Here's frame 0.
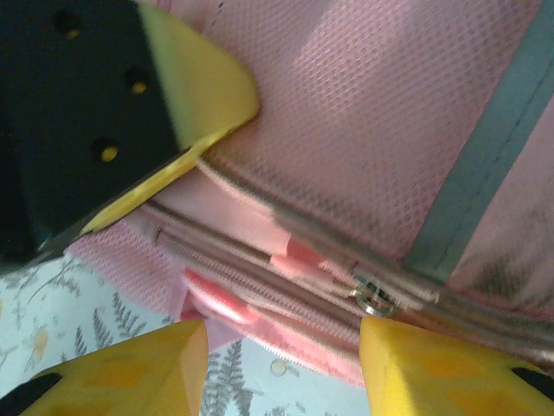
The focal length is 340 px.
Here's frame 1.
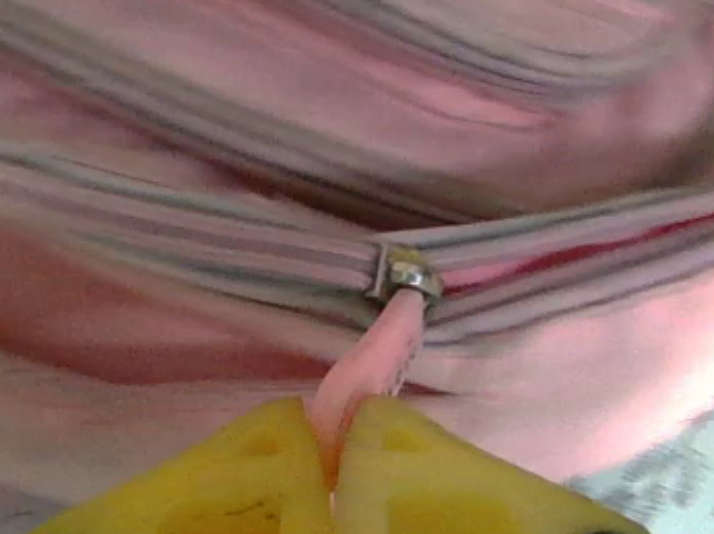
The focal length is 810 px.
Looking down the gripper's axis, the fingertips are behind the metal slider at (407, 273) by five centimetres.
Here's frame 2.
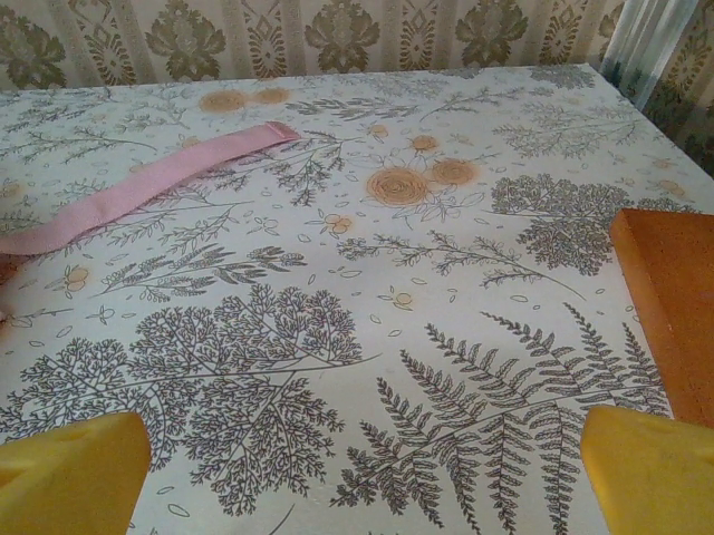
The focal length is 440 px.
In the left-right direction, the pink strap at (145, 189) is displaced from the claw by fourteen centimetres to the left.
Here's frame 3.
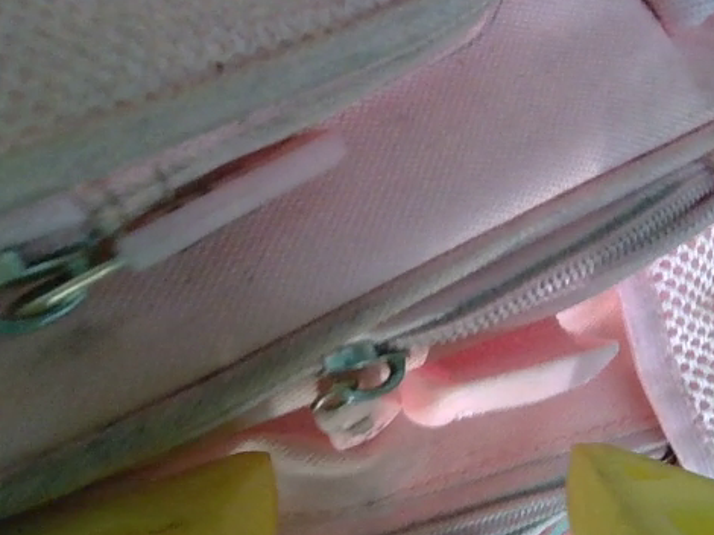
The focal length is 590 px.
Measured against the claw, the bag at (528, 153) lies right.
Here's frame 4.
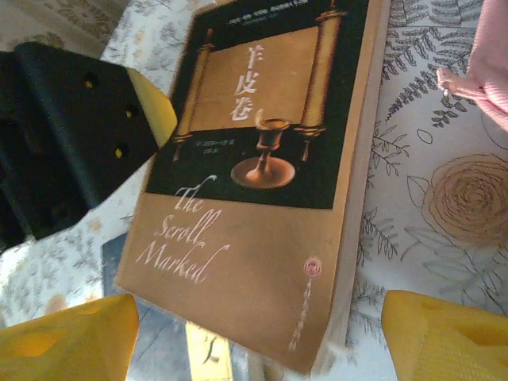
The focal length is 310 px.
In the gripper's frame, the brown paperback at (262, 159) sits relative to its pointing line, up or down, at two centimetres up.
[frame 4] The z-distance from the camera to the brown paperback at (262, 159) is sixteen centimetres.
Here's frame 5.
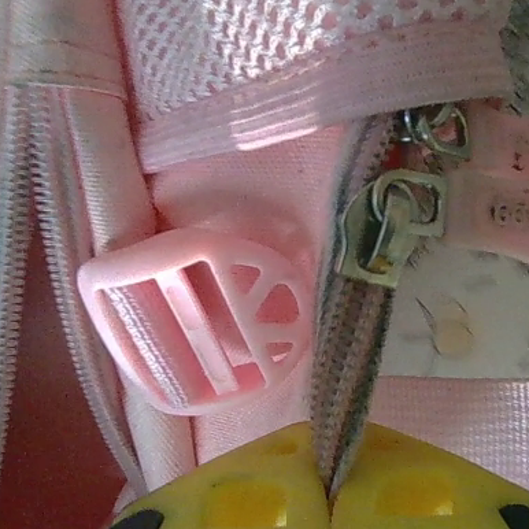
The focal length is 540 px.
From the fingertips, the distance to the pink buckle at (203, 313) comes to three centimetres.
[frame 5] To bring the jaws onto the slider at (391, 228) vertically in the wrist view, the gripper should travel four centimetres up.
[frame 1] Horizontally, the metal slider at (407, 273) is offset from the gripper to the right.
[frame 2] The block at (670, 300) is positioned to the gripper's right.
